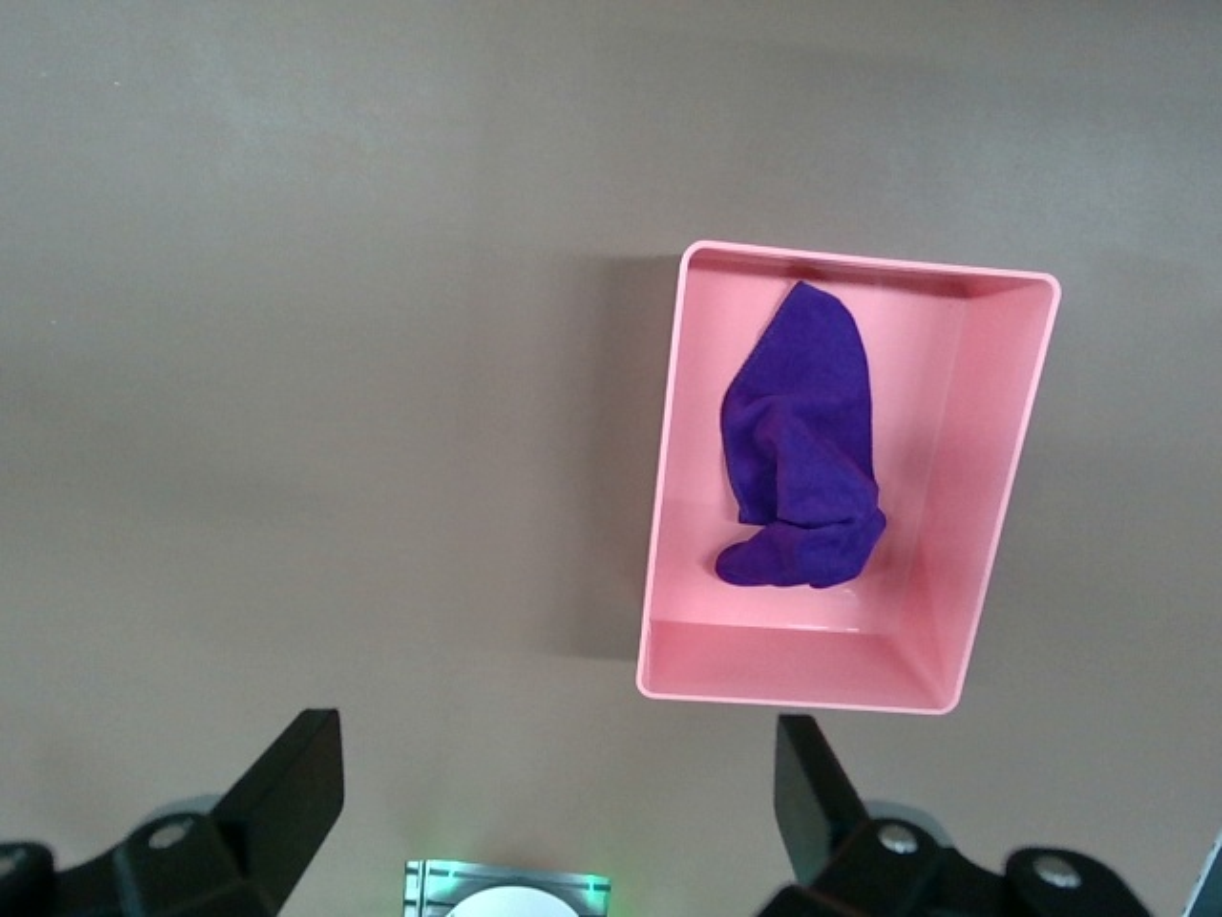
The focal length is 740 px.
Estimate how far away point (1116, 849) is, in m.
0.710
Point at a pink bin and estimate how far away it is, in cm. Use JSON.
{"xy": [957, 335], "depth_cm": 56.3}
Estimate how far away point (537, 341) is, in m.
0.559
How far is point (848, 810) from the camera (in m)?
0.115
